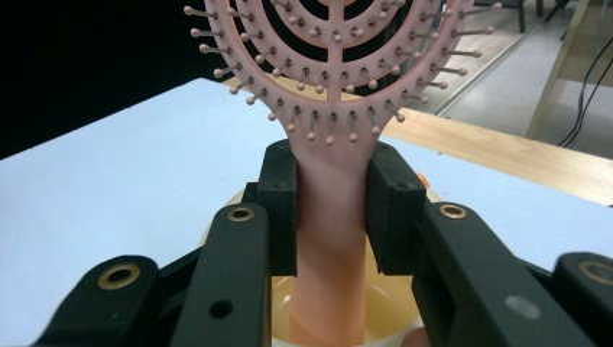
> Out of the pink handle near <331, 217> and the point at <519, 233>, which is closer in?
the pink handle near <331, 217>
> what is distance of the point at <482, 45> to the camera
~246.6 centimeters
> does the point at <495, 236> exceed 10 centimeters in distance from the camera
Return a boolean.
false
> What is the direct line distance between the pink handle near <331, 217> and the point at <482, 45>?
~293.0 centimeters
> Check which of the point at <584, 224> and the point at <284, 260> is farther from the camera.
the point at <584, 224>
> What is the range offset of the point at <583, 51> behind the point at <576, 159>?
~76.8 centimeters
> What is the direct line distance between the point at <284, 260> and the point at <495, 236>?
~4.9 centimeters
